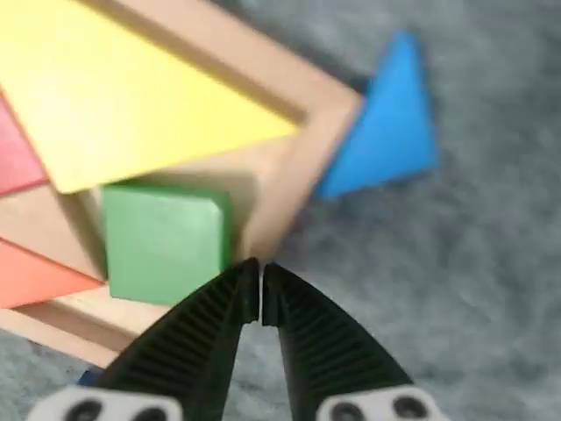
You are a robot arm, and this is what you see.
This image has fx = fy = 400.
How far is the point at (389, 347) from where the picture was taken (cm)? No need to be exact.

15 centimeters

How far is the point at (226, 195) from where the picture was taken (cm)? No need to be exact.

12 centimeters

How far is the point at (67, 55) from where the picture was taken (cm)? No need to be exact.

10 centimeters

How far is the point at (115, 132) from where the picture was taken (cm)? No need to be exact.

11 centimeters

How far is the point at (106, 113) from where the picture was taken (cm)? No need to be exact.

11 centimeters

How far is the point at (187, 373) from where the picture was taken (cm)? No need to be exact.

8 centimeters

